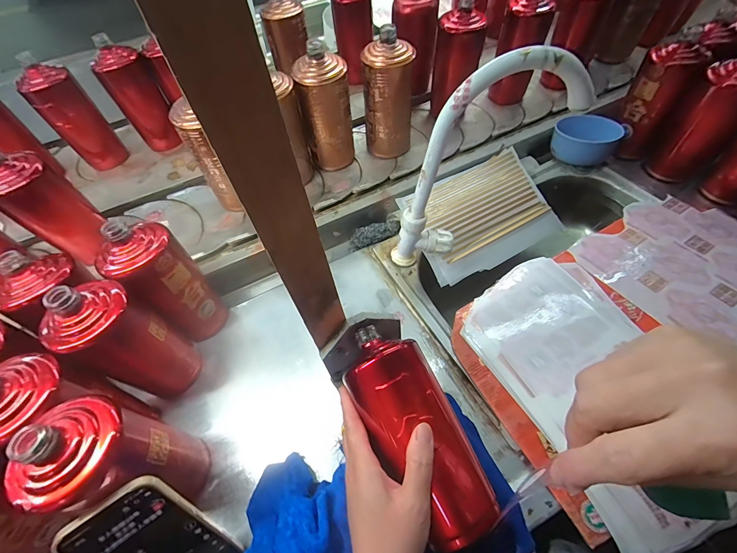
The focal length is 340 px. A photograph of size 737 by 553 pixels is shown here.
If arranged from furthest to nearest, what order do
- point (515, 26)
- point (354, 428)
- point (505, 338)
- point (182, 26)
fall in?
1. point (515, 26)
2. point (505, 338)
3. point (354, 428)
4. point (182, 26)

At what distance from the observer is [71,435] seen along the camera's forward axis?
260mm

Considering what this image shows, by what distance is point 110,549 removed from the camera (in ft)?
0.885

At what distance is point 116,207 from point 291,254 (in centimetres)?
53.0

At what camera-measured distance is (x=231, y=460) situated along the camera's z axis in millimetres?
403

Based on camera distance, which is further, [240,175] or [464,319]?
[464,319]

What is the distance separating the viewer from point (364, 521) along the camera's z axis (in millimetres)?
261

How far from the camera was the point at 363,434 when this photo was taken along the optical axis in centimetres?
30.7

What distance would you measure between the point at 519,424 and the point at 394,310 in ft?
0.708

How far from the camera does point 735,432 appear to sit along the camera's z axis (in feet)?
0.429

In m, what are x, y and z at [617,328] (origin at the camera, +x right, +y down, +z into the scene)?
(0.321, 0.067, 0.431)

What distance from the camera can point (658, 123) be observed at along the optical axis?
0.526 metres

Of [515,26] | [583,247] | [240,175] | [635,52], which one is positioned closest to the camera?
[240,175]

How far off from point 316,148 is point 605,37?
601mm

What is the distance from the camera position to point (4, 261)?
13.88 inches

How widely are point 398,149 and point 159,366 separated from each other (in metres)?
0.513

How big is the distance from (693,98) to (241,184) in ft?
2.045

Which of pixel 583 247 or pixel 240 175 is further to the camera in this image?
pixel 583 247

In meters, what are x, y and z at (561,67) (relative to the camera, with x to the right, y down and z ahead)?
(0.186, -0.201, 0.323)

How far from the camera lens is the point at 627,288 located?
0.465 m

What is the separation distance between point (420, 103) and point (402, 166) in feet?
0.579

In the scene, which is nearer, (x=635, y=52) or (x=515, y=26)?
(x=515, y=26)

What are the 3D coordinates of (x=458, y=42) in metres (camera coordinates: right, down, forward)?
(0.154, -0.400, 0.573)
